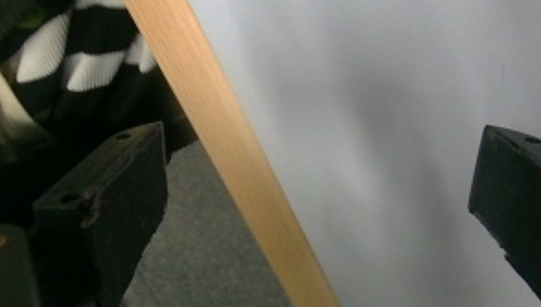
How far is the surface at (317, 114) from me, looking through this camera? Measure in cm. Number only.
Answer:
14.8
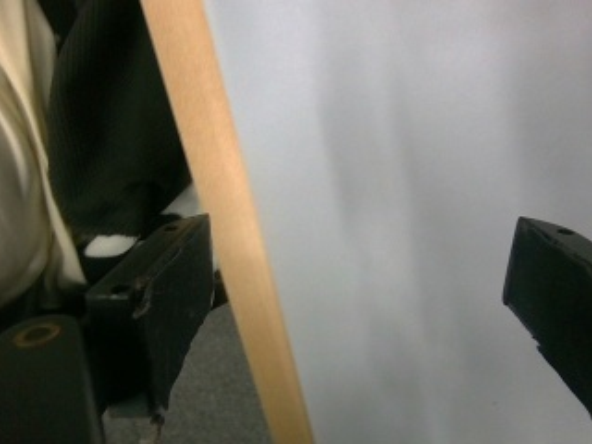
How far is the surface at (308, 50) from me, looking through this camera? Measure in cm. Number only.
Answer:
15.8
